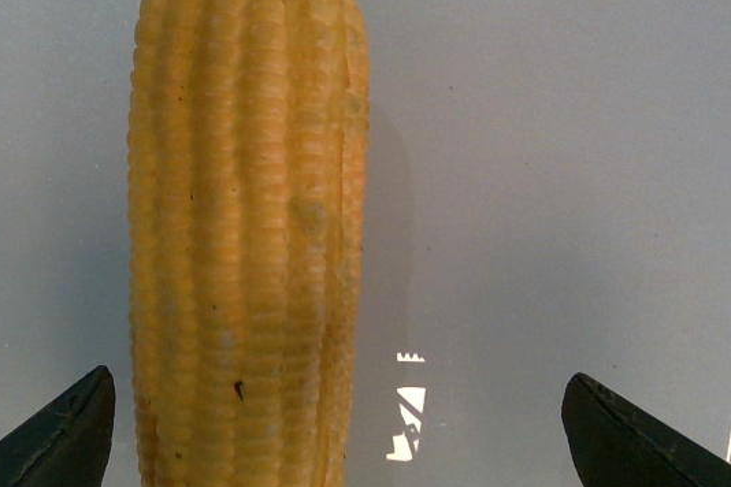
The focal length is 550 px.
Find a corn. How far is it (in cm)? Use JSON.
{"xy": [245, 275], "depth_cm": 9.7}
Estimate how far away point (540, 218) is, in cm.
14.8
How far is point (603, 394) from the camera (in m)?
0.092
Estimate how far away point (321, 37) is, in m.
0.100
